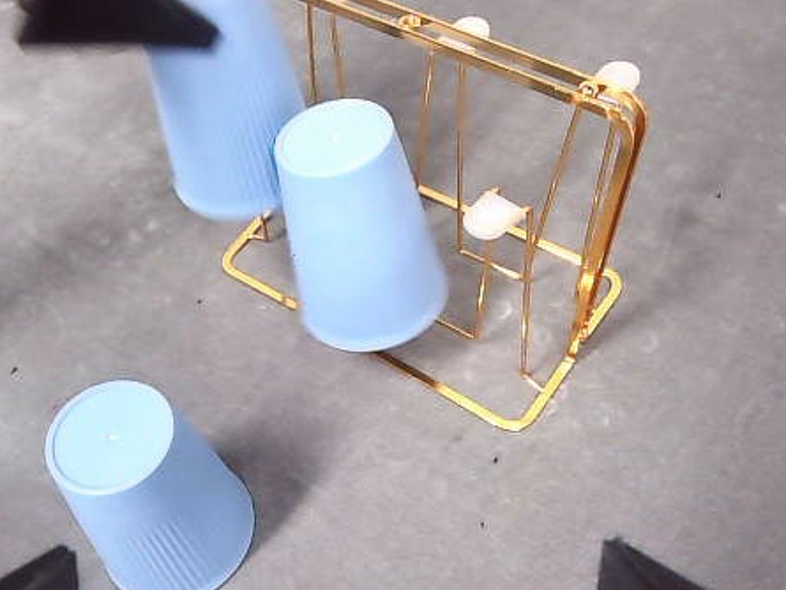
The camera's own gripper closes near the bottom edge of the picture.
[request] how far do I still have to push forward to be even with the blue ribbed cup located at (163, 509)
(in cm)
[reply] 20.0 cm from the fingertips.
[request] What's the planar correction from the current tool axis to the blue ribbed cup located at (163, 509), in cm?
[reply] It's 7.6 cm to the left and 10.7 cm down.
